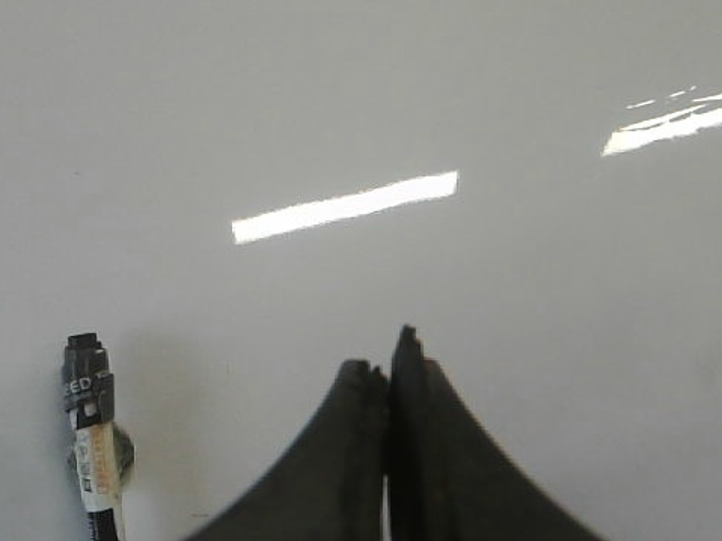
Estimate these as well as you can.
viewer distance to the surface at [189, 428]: 15 in
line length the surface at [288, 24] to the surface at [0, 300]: 8 in
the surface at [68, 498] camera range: 15 in
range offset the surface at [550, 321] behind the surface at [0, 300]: 2 in
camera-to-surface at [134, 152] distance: 15 in
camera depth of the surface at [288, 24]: 16 in
